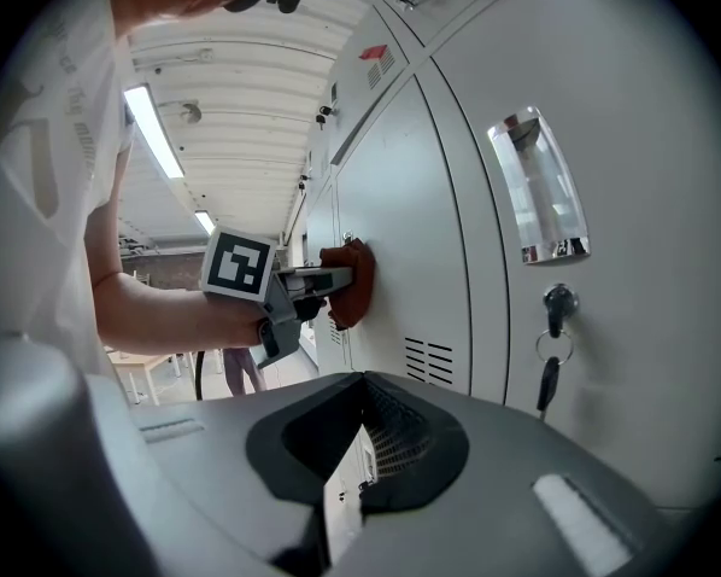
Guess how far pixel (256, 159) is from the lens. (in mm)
1806 millimetres.
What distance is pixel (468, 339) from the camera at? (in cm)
13.2 centimetres.
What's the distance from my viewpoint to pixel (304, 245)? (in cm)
386.0 centimetres.
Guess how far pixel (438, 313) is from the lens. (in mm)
159 millimetres.
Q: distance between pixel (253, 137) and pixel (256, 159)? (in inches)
15.2 inches.
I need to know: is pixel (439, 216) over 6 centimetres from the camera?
Yes.
